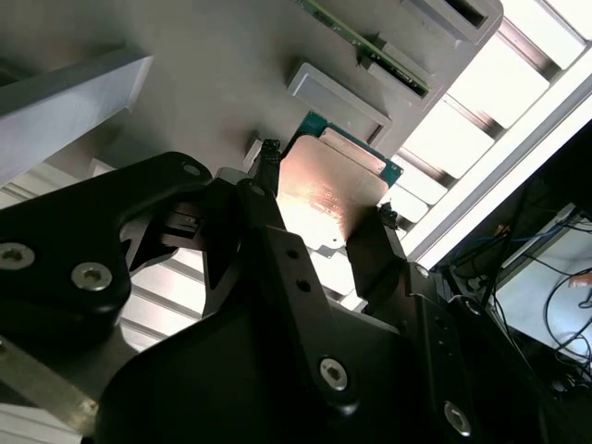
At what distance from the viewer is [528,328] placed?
52.71 inches

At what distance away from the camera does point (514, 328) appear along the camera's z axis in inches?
53.40

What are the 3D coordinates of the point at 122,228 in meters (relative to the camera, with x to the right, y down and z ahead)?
(-0.037, 0.002, 0.080)

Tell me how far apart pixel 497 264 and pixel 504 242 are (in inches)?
2.92

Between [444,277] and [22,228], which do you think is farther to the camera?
[444,277]

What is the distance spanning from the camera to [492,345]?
0.095 metres

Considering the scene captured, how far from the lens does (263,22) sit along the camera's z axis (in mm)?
182

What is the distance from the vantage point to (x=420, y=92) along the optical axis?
0.179m

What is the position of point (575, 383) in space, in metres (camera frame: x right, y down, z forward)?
(1.221, 0.707, 1.574)

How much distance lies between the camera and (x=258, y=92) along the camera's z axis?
7.88 inches

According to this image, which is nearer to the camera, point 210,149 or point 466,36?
point 466,36

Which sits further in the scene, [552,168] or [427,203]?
[552,168]

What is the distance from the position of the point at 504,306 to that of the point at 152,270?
1333 millimetres

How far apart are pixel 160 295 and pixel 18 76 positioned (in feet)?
0.566

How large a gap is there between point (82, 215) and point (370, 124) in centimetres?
15.9

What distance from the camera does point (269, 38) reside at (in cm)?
18.6

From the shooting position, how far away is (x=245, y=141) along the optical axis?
0.215 metres

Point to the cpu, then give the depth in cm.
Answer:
(332, 177), 14.2 cm
